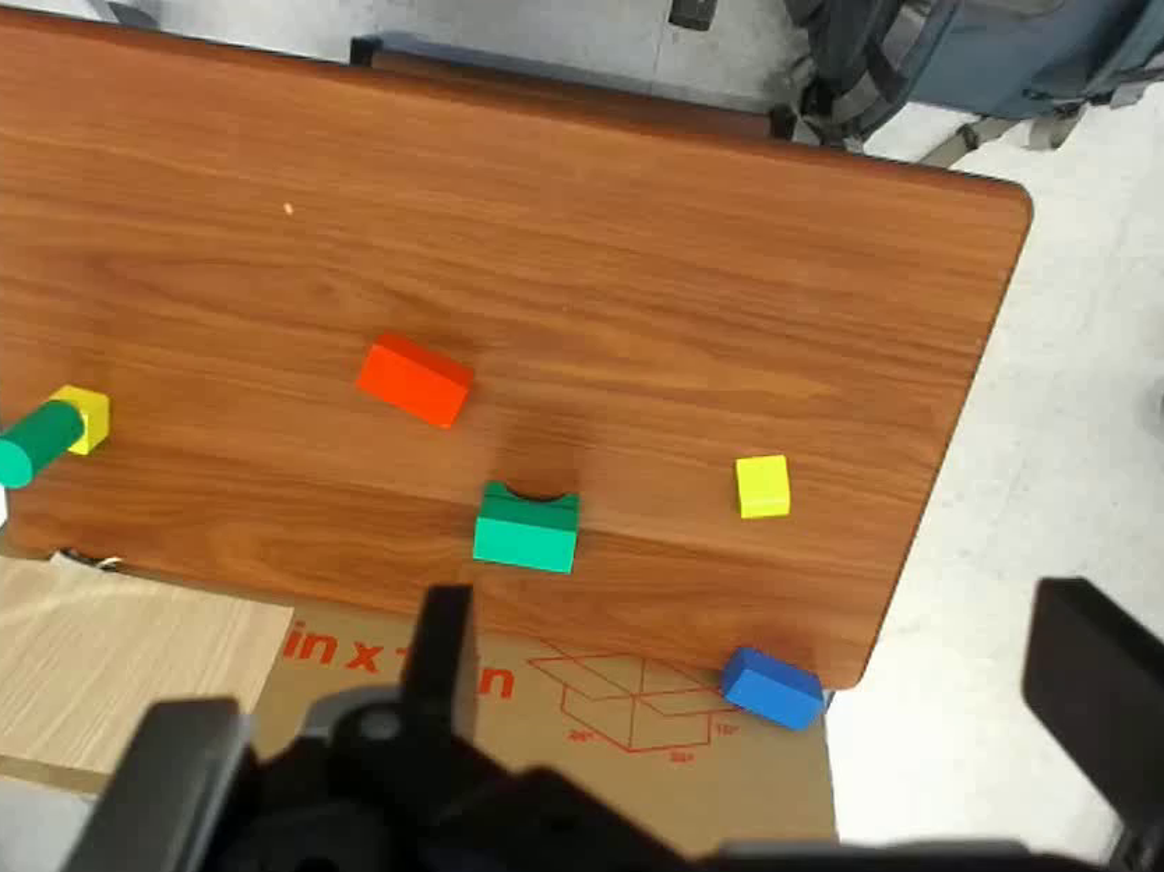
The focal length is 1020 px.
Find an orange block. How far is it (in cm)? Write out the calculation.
Pixel: (413, 378)
Endpoints: (367, 355), (462, 402)
Size in the image = sqrt((462 - 367)**2 + (402 - 355)**2) = 106 px
Real size ~ 6.2 cm
Depth = focal length * real size / size in the image = 1020 * 6.2 / 106 = 59.7 cm
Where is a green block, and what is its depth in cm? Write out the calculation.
Pixel: (525, 532)
Endpoints: (478, 519), (577, 535)
Size in the image = sqrt((577 - 478)**2 + (535 - 519)**2) = 100 px
Real size ~ 5.9 cm
Depth = focal length * real size / size in the image = 1020 * 5.9 / 100 = 60.2 cm
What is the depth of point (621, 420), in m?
0.628
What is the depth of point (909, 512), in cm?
63.3
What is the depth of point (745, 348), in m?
0.598
